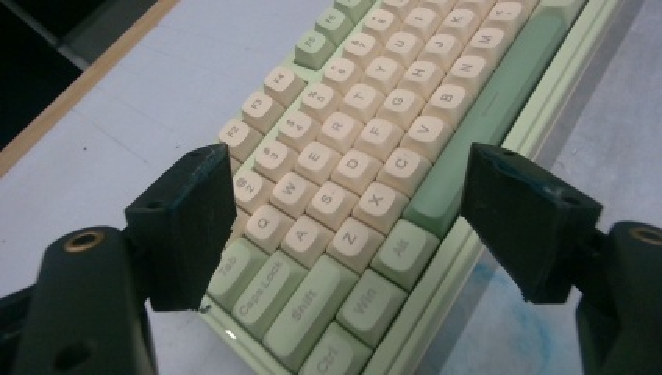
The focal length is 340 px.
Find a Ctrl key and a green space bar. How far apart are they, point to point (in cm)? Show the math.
Ctrl key: at (339, 357), depth ≈ 11.4 cm
Green space bar: at (431, 211), depth ≈ 12.8 cm
Gap in the image plane ≈ 5.9 cm
Depth gap = 12.8 - 11.4 = 1.4 cm
Straight-line distance = √(gap in the image plane² + depth gap²) = √(5.9² + 1.4²) = 6.1 cm
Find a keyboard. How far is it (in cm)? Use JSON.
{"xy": [412, 78], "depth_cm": 16.0}
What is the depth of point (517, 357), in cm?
12.1
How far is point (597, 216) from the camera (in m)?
0.07
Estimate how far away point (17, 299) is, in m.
0.06
